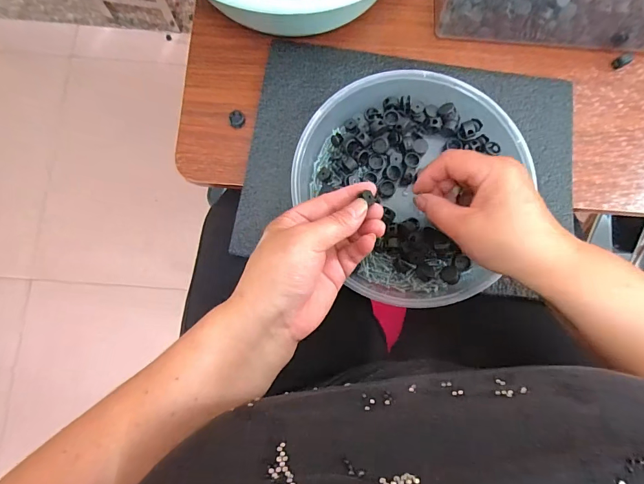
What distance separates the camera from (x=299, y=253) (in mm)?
247

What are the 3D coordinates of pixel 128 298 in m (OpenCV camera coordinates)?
(-0.525, 0.153, 1.008)

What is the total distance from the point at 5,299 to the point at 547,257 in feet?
3.57

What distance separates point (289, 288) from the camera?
246 mm

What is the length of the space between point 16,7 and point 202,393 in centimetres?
186.8

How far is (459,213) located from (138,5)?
1.44 metres

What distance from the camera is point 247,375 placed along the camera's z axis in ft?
0.81

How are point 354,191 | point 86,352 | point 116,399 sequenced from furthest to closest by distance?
point 86,352, point 354,191, point 116,399

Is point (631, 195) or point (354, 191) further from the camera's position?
point (631, 195)

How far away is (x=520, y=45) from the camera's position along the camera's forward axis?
44.3cm

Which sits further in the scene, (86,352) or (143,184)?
(143,184)

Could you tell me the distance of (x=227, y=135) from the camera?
0.41 metres

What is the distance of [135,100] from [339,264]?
1.19 meters

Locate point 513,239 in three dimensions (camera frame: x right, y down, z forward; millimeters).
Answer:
(130, -2, 254)

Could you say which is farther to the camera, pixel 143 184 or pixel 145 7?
pixel 145 7

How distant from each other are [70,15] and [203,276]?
1.48 m

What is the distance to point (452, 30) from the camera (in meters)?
0.43

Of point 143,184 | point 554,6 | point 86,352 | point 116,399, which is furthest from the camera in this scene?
point 143,184

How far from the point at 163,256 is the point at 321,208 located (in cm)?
91.9

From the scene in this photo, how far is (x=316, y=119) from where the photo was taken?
0.37m

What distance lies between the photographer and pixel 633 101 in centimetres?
43.4

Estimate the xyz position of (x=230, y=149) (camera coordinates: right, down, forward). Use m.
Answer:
(-0.101, -0.103, 0.411)

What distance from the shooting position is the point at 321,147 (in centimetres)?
39.1
